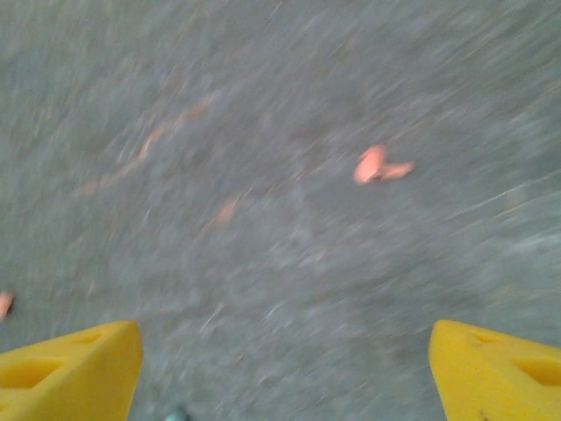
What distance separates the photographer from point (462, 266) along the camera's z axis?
202mm

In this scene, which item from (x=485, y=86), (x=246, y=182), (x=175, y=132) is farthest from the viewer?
(x=175, y=132)

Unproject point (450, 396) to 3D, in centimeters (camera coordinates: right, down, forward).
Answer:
(4.1, 4.6, 8.3)

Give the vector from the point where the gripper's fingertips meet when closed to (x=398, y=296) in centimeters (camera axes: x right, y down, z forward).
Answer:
(7.1, 2.0, 12.0)

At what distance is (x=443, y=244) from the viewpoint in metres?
0.208

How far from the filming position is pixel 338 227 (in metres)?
0.236

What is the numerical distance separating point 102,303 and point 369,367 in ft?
0.778

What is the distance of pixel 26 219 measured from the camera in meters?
0.373

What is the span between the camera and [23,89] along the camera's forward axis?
0.421m

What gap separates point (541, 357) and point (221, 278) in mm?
220

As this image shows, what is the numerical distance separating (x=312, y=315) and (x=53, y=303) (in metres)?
0.266

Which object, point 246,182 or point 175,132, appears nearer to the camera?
point 246,182

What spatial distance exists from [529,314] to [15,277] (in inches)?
18.00

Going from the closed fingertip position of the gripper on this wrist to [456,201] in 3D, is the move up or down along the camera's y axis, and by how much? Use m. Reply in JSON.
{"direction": "up", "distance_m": 0.039}

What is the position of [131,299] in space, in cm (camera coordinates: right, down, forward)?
(-13.2, 8.0, 29.5)

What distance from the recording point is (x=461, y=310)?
19.9 centimetres

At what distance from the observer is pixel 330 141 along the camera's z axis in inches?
9.82

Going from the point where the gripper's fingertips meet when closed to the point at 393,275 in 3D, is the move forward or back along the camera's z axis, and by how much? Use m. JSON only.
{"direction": "forward", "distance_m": 0.123}

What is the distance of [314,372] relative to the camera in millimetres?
225

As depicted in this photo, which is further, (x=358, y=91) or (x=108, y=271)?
(x=108, y=271)

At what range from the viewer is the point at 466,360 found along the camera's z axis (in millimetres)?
76

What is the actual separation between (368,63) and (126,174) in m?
0.236

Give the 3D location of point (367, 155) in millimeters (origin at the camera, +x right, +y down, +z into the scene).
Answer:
(56, -35, 229)

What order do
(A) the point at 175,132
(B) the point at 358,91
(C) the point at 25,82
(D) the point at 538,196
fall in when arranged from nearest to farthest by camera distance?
(D) the point at 538,196 < (B) the point at 358,91 < (A) the point at 175,132 < (C) the point at 25,82

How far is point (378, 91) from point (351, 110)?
2.3cm

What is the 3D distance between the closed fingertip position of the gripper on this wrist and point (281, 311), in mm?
152

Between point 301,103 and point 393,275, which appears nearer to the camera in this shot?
point 393,275
